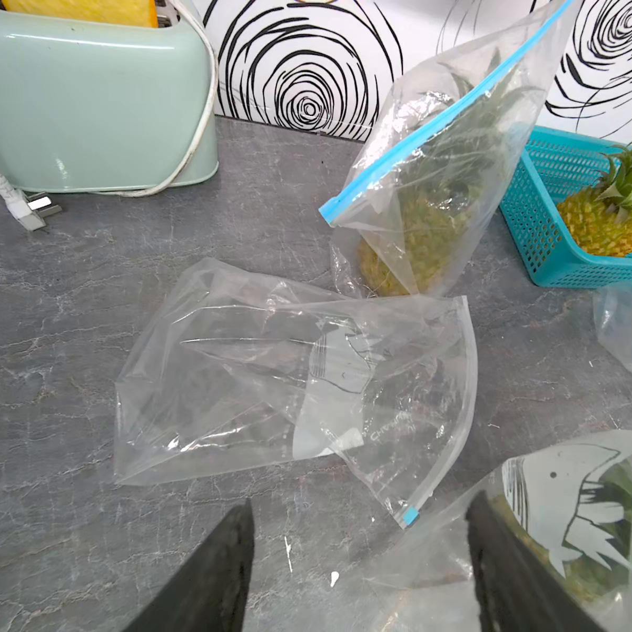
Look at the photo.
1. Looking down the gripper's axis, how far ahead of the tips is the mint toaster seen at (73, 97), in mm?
303
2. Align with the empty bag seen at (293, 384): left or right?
left
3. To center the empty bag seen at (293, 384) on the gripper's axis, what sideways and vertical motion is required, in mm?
left: 67 / down: 134
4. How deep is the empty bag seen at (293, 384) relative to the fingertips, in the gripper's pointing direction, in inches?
9.3
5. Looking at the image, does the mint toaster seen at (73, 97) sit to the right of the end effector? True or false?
false
